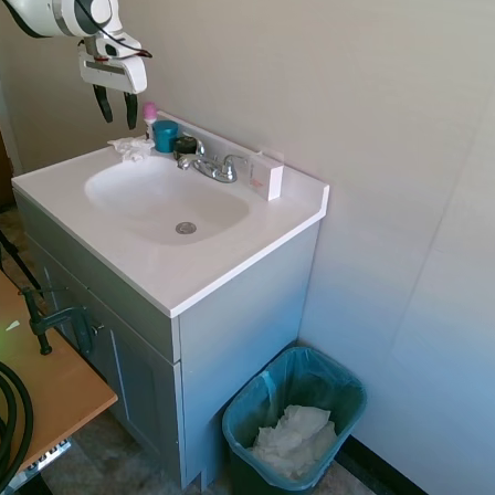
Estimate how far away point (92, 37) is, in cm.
91.2
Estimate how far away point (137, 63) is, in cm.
93.2
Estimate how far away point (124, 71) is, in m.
0.94
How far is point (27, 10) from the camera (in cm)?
81.9
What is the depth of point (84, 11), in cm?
80.5
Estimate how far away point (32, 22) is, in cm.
83.4
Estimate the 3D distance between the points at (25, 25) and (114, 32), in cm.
17.1
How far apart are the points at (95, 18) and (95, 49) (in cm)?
10.4
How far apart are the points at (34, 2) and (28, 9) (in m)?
0.02
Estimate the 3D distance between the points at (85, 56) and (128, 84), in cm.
14.3
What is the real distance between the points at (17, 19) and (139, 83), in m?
0.26
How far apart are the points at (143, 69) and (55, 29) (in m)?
0.19
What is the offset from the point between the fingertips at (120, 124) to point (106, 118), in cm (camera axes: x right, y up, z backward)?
-3.8, 1.6, -0.9
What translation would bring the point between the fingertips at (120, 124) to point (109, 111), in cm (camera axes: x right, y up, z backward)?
-3.0, 3.5, -1.0
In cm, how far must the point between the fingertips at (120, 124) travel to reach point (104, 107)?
5.6
